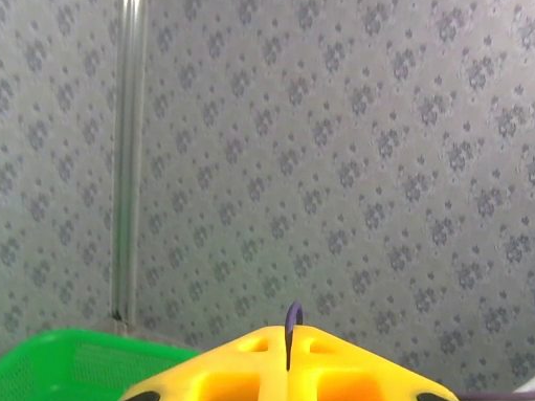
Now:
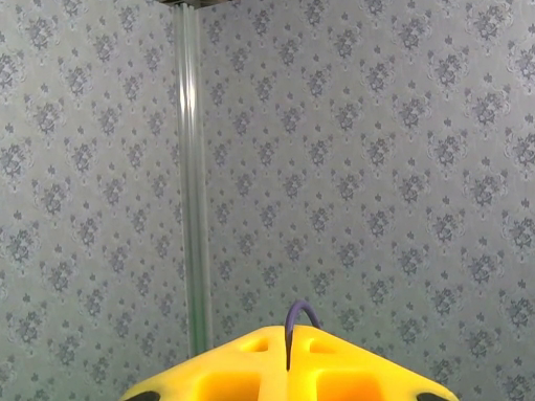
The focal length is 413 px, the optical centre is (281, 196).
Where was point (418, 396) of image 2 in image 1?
on the gripper
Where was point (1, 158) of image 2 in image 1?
out of view
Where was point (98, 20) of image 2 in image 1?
out of view
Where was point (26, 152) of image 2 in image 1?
out of view
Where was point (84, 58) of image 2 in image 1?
out of view
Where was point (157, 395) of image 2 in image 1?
on the gripper
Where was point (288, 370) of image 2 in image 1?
on the gripper
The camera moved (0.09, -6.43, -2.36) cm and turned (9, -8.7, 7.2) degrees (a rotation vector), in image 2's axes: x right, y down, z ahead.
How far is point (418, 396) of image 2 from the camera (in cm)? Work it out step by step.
Match in image 1: it moves with the camera, so can't triangulate
Depth by eye ≈ 6.2 cm
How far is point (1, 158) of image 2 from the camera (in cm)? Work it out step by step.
Match in image 1: out of view, so can't triangulate
Depth by eye ≈ 59.0 cm
